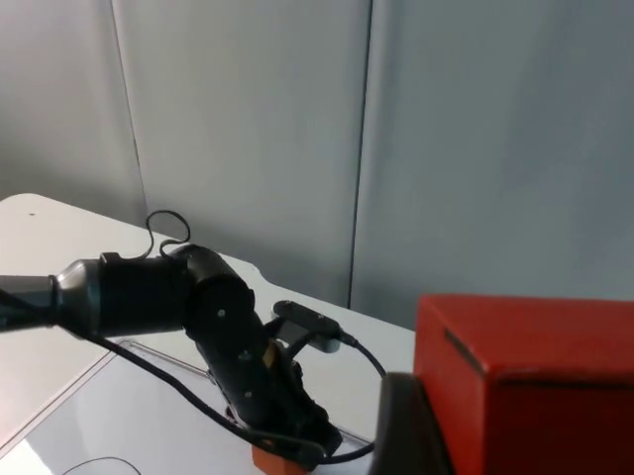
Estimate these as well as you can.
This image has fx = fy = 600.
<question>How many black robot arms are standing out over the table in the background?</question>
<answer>There is one black robot arm.</answer>
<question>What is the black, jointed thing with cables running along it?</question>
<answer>A robot arm</answer>
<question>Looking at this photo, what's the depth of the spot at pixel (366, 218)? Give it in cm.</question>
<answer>84.2</answer>
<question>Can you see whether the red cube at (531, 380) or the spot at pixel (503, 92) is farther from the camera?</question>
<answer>spot at pixel (503, 92)</answer>
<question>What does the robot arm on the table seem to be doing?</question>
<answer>Handling a small orange block</answer>
